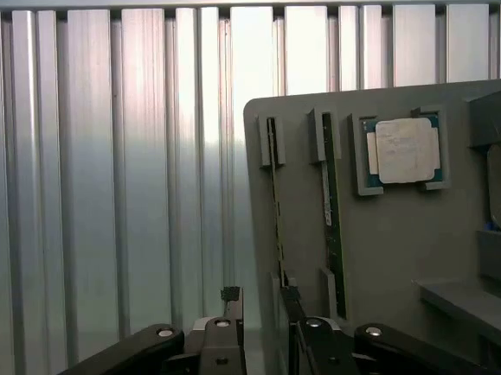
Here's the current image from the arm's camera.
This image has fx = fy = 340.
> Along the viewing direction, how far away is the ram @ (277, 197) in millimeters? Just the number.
237
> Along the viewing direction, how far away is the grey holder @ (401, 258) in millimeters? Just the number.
245
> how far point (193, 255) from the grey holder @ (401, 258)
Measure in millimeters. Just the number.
150
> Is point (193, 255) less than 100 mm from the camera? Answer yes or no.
No
